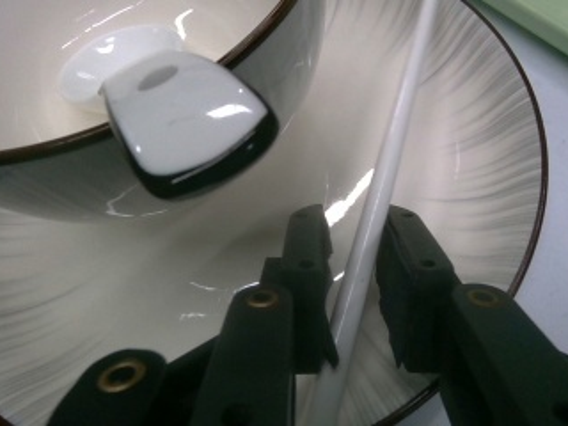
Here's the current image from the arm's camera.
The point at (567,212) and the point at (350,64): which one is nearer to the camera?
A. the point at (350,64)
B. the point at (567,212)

B

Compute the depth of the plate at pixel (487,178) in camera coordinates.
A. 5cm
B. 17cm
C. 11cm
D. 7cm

C

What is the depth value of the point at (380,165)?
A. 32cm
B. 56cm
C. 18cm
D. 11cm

D

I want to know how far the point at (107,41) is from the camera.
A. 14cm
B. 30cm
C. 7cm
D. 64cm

A

